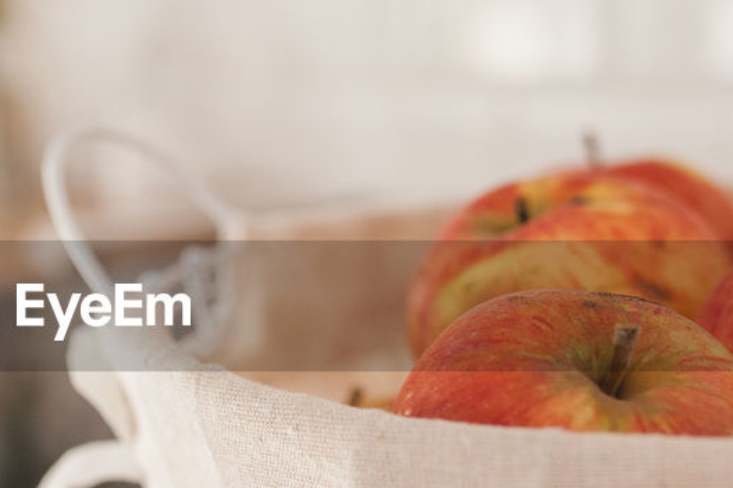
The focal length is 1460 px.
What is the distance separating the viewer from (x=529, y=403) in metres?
0.30

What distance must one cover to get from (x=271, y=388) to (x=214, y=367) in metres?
0.02

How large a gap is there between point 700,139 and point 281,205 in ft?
1.54

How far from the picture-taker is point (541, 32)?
3.59ft

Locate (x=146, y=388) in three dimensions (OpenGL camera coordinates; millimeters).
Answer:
(-52, -34, -340)

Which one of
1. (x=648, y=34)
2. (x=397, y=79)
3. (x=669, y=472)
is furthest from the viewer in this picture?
(x=397, y=79)

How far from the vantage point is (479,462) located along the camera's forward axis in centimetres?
27

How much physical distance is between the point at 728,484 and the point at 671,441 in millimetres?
12

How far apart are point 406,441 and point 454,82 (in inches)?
37.1

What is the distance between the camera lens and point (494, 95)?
1156mm

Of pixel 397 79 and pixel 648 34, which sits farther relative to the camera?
pixel 397 79

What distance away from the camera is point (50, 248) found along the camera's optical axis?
4.05ft

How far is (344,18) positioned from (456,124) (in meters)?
0.18

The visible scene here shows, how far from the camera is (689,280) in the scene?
418 mm

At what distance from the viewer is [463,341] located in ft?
1.07

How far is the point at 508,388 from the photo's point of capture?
0.31m

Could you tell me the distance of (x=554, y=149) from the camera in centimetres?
111

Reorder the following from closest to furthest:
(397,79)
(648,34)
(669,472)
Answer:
(669,472), (648,34), (397,79)

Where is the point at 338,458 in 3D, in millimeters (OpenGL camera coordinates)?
(-5, -42, -285)

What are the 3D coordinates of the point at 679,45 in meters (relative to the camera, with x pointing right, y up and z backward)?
(0.20, 0.13, -0.99)

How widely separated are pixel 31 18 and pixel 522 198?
5.12 feet
